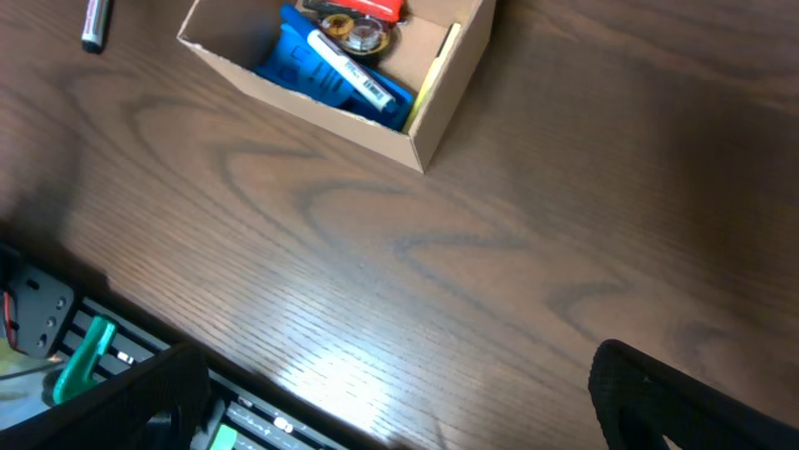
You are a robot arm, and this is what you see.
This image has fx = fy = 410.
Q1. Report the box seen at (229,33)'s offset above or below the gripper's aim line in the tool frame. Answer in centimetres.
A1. up: 7.6

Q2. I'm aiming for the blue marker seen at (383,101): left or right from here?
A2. left

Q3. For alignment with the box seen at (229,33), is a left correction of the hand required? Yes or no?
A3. Yes.

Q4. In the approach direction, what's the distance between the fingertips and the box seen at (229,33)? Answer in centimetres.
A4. 29.5

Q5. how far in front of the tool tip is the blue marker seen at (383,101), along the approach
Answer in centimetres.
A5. 26.3

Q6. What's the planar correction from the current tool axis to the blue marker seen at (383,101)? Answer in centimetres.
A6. left: 1.1, then up: 2.5

